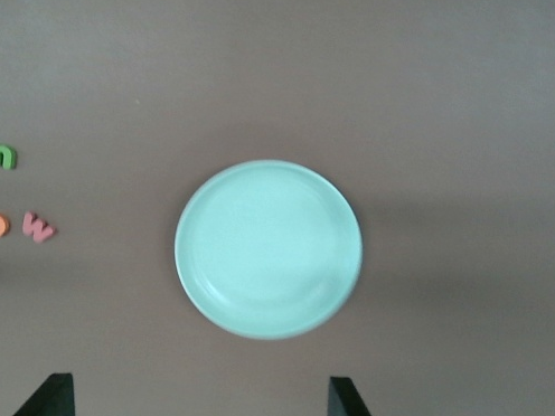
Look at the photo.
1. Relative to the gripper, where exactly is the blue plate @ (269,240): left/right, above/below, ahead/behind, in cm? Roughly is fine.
right 5, up 1 and forward 32
